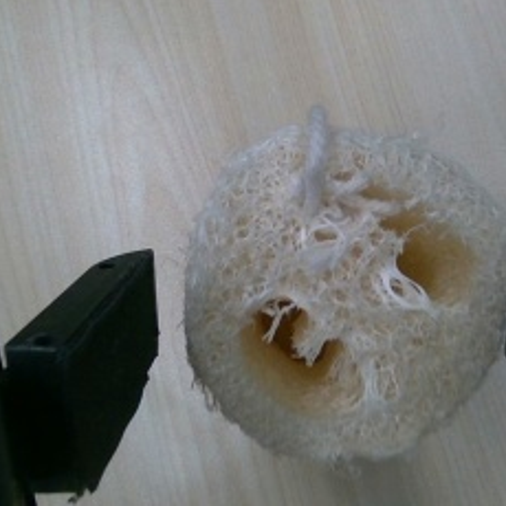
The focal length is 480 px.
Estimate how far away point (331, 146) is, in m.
0.080
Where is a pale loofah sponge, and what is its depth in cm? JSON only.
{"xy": [353, 269], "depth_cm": 8.4}
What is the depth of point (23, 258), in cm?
17.0
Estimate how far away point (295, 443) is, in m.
0.087
